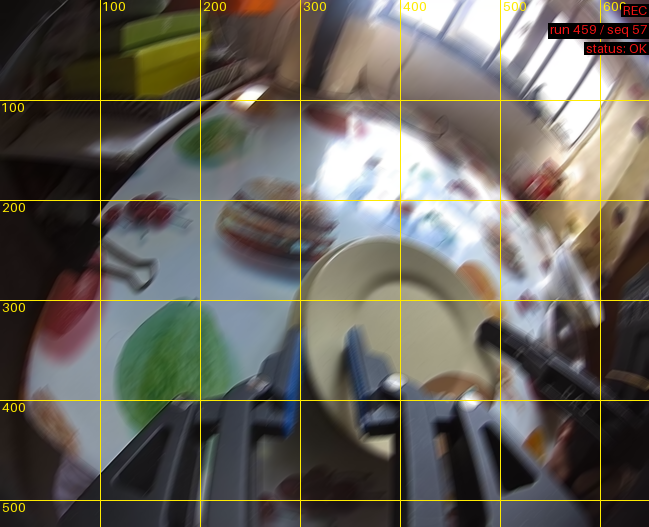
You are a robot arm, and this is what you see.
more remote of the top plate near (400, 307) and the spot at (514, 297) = spot at (514, 297)
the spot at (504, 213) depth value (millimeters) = 349
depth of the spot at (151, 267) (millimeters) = 143
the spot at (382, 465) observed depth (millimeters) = 121
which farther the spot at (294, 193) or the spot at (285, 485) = spot at (294, 193)
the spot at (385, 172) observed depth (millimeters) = 273
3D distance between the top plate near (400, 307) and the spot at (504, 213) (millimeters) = 363
